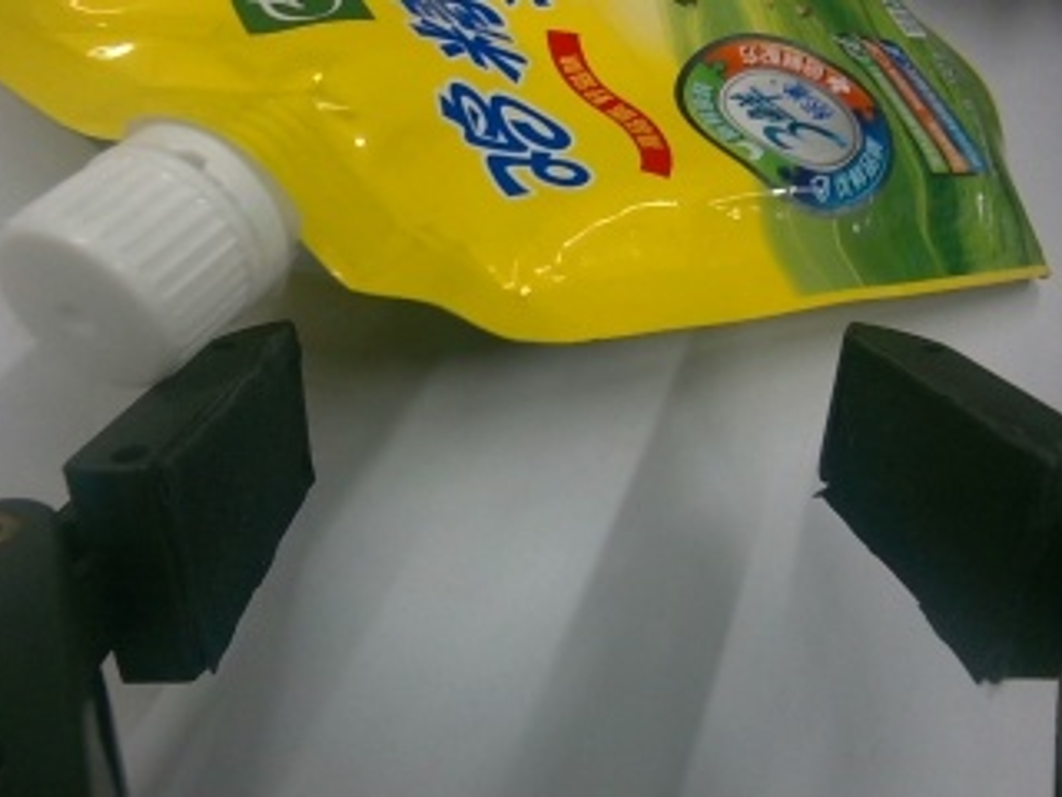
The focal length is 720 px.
Physically, the white cap is about 33 millimeters in length.
The real width of the white cap is roughly 22 millimeters.
The range from the camera to the white cap is 80 millimeters.
